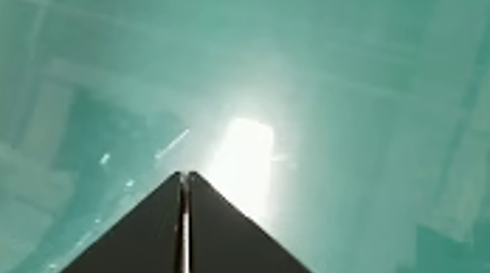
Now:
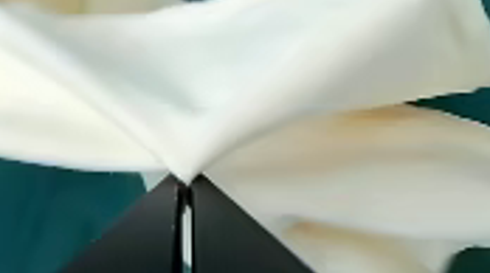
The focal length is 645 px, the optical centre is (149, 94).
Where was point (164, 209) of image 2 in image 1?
on the gripper
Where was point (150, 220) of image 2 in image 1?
on the gripper
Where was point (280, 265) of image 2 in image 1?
on the gripper
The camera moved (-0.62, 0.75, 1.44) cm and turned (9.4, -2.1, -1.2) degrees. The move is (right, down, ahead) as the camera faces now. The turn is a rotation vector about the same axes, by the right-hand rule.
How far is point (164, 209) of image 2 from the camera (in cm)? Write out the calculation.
In image 1: it moves with the camera, so can't triangulate
Estimated depth ≈ 14.1 cm
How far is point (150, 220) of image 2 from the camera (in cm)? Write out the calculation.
In image 1: it moves with the camera, so can't triangulate
Estimated depth ≈ 13.4 cm
